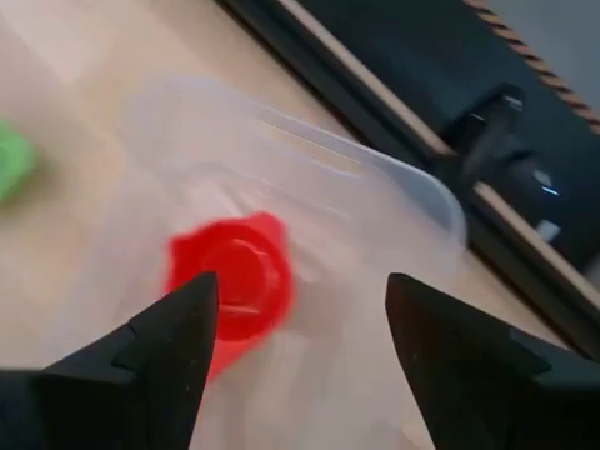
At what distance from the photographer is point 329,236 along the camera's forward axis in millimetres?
237

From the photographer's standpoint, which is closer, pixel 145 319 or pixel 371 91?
pixel 145 319

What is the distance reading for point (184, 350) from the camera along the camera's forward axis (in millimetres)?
76

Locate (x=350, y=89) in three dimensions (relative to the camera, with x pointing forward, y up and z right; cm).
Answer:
(23.0, 7.5, 2.7)

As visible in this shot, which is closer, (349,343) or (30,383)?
(30,383)

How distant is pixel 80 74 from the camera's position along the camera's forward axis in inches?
8.98

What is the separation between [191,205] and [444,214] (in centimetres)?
14.6

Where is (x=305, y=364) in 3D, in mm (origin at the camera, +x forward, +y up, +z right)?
(227, -77, 3)

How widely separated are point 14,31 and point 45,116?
0.186 ft

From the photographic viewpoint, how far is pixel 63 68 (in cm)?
22.7

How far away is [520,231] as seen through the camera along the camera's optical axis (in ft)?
0.776

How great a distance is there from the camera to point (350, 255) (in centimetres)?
23.7

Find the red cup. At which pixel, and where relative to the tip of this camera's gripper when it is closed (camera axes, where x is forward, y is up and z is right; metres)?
(253, 278), offset (0.074, -0.005, -0.022)

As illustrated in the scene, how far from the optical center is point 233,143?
0.772 ft

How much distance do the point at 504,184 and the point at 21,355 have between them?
28.8 cm

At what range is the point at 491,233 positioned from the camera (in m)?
0.234

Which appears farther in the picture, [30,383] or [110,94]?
[110,94]

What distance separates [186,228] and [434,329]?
0.170m
